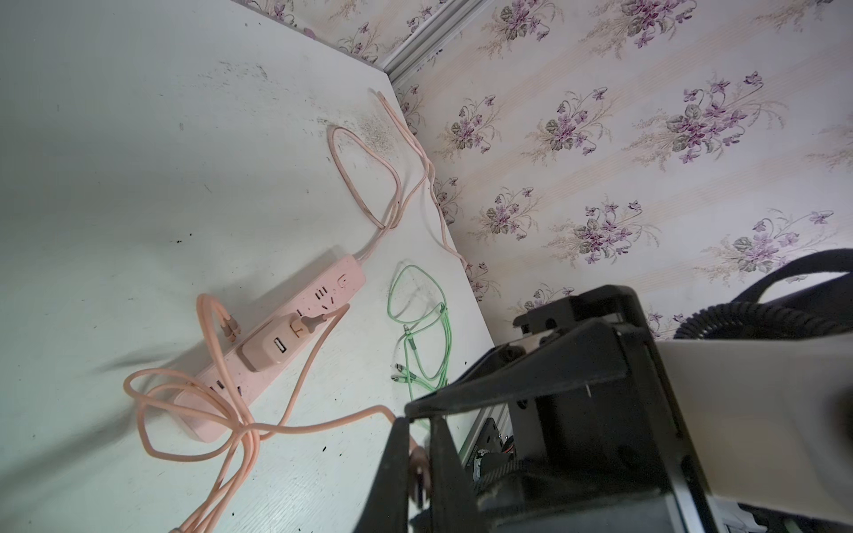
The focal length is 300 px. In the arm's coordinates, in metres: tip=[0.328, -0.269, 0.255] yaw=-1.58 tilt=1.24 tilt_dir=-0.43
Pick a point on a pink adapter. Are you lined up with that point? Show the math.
Pink adapter: pixel (265, 353)
Going straight down, the gripper lands at: (176, 453)
Offset right in the picture ≈ 0.018 m
Offset up in the picture ≈ 0.062 m
Picture right, in the arm's axes = (cos(yaw), sin(yaw)) = (cos(-1.58), sin(-1.58)) = (-0.009, -1.000)
Picture up, in the arm's axes = (-sin(yaw), cos(yaw)) = (1.000, -0.009)
Move = offset right · picture right + offset up · picture up = 0.018 · (-0.009, -1.000) + 0.062 · (1.000, -0.009) = (0.062, -0.019) m
Target = tip + move = (0.328, -0.269) + (0.062, -0.019) = (0.390, -0.288) m
Distance to move = √(0.062² + (-0.019)²) = 0.065 m
Lined up (within 0.02 m)? 0.065 ≥ 0.02, so no
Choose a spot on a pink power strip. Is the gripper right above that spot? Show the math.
Pink power strip: pixel (323, 296)
Going straight down, the gripper lands at: (176, 453)
Offset right in the picture ≈ 0.081 m
Offset up in the picture ≈ 0.147 m
Picture right, in the arm's axes = (cos(yaw), sin(yaw)) = (cos(-1.58), sin(-1.58)) = (-0.009, -1.000)
Picture up, in the arm's axes = (-sin(yaw), cos(yaw)) = (1.000, -0.009)
Move = offset right · picture right + offset up · picture up = 0.081 · (-0.009, -1.000) + 0.147 · (1.000, -0.009) = (0.146, -0.082) m
Target = tip + move = (0.328, -0.269) + (0.146, -0.082) = (0.474, -0.351) m
Distance to move = √(0.146² + (-0.082)²) = 0.167 m
Lined up (within 0.02 m)? 0.167 ≥ 0.02, so no
